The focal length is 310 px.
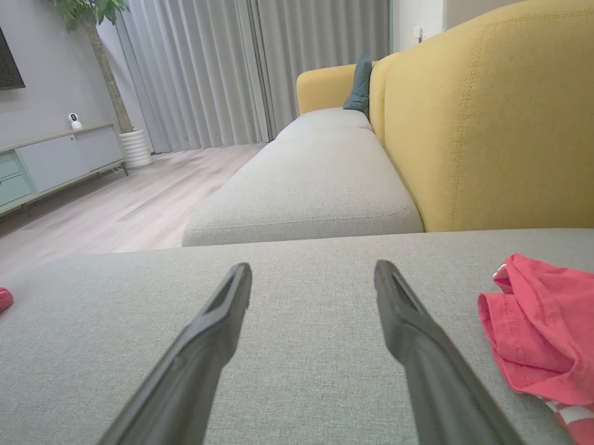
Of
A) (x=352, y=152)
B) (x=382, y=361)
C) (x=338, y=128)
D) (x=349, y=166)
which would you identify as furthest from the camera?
(x=338, y=128)

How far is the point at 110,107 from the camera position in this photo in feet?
11.227

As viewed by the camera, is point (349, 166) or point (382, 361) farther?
point (349, 166)

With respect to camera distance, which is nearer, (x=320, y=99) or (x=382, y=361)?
(x=382, y=361)

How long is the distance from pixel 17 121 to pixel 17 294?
281.1 cm

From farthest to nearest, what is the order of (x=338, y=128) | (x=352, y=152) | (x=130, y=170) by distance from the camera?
(x=130, y=170)
(x=338, y=128)
(x=352, y=152)

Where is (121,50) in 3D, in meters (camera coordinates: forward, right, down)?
(3.707, -2.042, -2.005)

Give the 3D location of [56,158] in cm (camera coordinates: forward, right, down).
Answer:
(237.7, -183.0, -48.6)

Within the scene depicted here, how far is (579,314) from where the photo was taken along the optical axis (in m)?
0.210

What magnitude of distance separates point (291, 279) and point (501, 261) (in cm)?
25.6

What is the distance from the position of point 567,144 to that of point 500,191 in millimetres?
117

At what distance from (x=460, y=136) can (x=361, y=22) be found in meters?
3.439

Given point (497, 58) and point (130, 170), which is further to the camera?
point (130, 170)

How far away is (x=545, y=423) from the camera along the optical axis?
18.4cm

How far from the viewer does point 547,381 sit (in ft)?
0.599

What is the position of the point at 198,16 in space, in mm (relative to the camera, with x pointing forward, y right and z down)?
(3498, -1072, -2249)

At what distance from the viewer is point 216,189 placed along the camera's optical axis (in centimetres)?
226.1

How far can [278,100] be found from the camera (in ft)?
12.293

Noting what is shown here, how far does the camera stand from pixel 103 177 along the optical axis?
3.213m

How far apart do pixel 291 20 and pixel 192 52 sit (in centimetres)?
118.0

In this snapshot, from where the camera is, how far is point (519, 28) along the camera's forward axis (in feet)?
1.451

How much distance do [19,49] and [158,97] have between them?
4.960ft

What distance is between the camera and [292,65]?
358.3 centimetres
